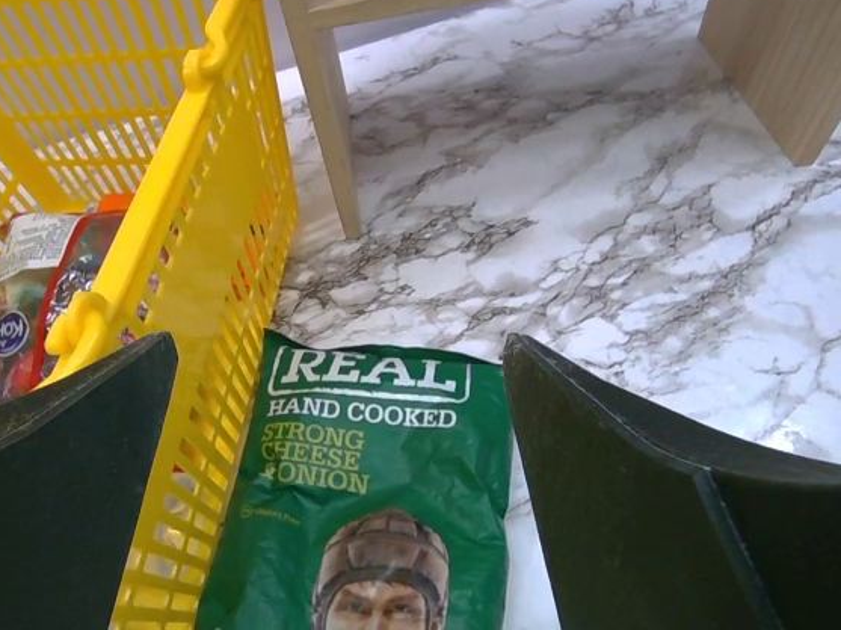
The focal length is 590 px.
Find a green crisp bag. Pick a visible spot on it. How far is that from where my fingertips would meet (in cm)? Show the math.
Where the fingertips would meet: at (336, 349), depth: about 14.9 cm
Green crisp bag: at (369, 502), depth: about 35.1 cm
Ahead = object depth - fingertip depth = 35.1 - 14.9 = 20.2 cm
Right of the fingertips: about 1.1 cm
Down from the fingertips: about 11.6 cm
Distance = sqrt(ahead^2 + right^2 + down^2) = sqrt(20.2^2 + 1.1^2 + 11.6^2) = 23.3 cm
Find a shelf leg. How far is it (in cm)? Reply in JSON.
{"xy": [772, 21], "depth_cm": 48.4}
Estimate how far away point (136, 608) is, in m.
0.276
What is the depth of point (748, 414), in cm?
38.3
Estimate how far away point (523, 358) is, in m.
0.136
